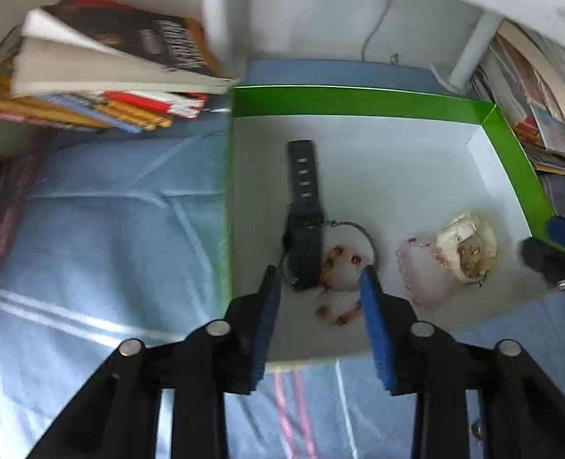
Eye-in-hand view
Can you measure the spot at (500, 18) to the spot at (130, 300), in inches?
20.1 inches
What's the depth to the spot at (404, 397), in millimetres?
194 millimetres
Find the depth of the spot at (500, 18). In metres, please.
0.226 metres
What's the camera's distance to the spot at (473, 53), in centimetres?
29.3 centimetres
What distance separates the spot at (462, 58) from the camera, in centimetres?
31.2 centimetres
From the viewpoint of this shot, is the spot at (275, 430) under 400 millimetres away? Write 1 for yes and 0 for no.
1
